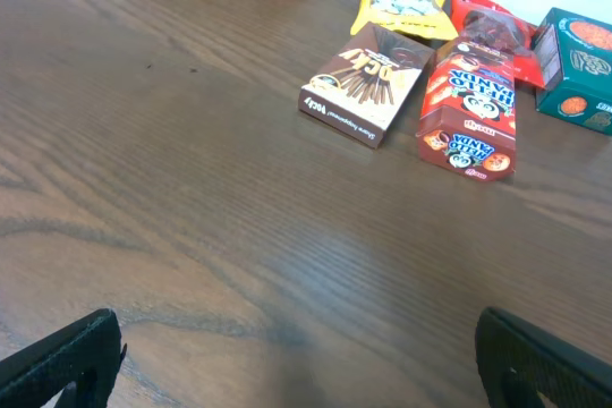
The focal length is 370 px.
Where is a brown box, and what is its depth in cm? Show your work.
Pixel: (353, 96)
Endpoints: (331, 59), (403, 101)
Apparent span = √((403 − 331)² + (101 − 59)²) = 83 px
Actual span ≈ 7.1 cm
Depth = focal length × actual span / apparent span = 370 × 7.1 / 83 = 31.7 cm
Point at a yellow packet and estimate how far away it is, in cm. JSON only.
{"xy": [415, 17], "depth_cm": 39.3}
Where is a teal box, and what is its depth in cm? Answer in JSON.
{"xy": [594, 95], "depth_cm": 33.5}
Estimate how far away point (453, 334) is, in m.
0.217
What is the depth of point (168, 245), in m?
0.225
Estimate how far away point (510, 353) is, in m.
0.080
